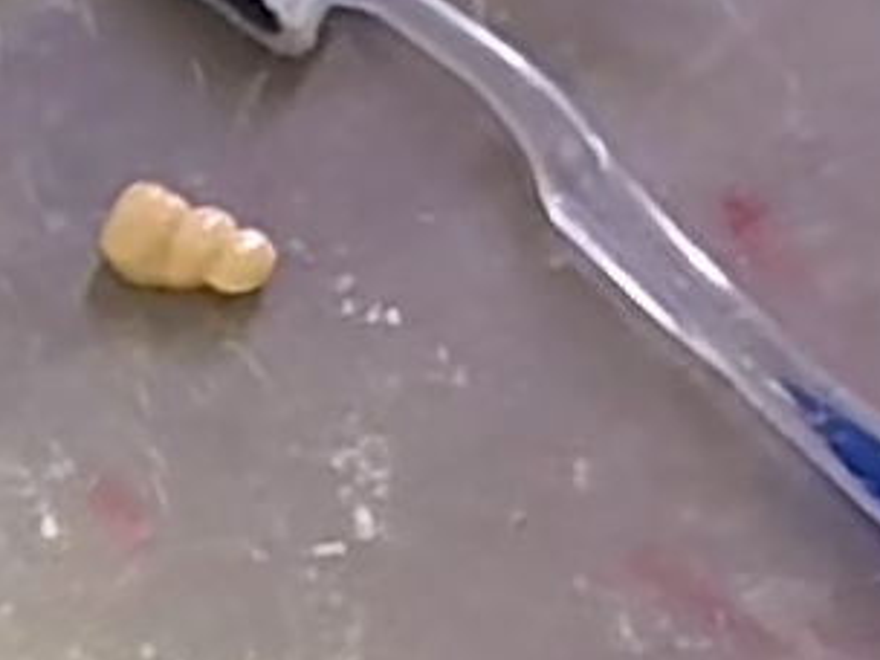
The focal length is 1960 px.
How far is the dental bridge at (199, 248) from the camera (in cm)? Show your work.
Opposite edges: (104, 220), (268, 283)
Real size: about 2.4 cm
Size in the image = sqrt((268 - 104)^2 + (283 - 220)^2) = 176 px
Distance = focal length * real size / size in the image = 1960 * 2.4 / 176 = 26.7 cm
